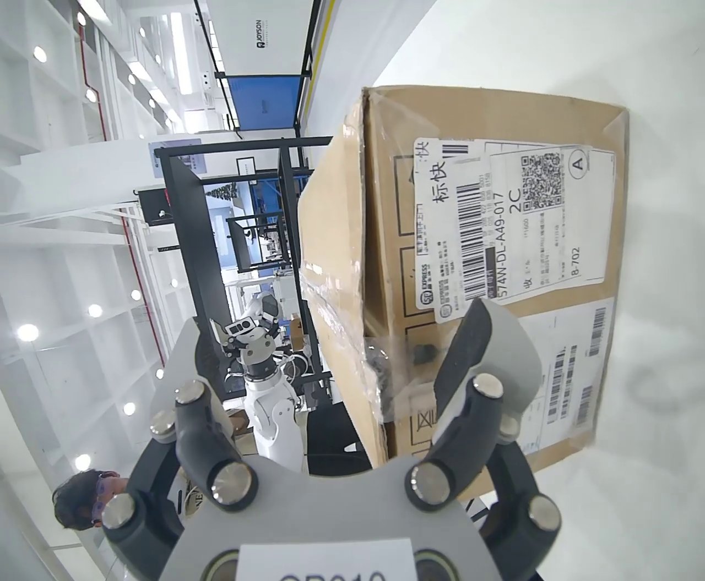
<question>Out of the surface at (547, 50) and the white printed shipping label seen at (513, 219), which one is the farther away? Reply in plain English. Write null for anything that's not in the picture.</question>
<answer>Farther: the surface at (547, 50)</answer>
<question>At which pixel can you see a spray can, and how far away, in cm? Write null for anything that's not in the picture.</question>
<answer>null</answer>
